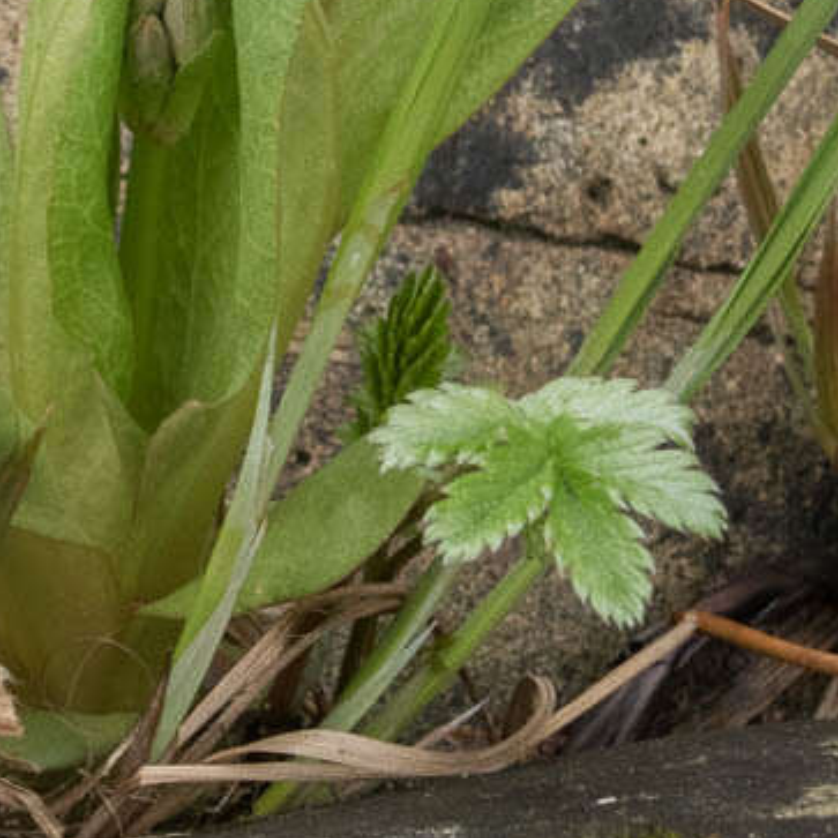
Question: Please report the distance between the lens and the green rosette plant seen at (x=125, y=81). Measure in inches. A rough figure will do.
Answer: roughly 14 inches

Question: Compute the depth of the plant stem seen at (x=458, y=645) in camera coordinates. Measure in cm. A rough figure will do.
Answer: roughly 36 centimeters

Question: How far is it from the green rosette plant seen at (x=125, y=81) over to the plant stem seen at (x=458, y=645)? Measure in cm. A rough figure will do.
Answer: roughly 8 centimeters

